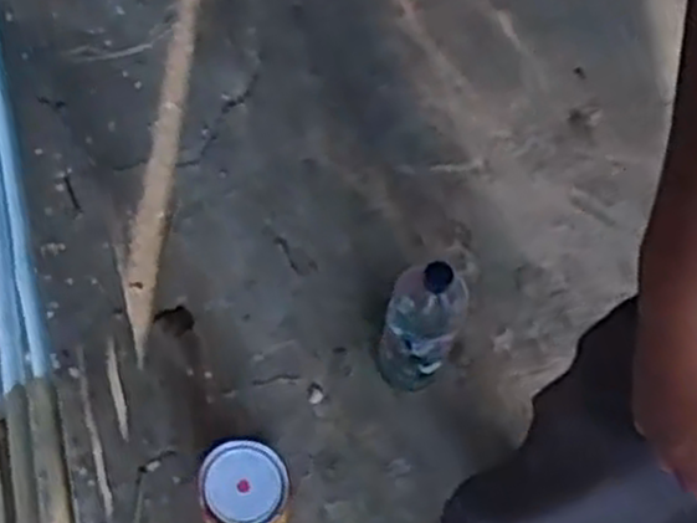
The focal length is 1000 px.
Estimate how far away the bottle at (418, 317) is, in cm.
122.1
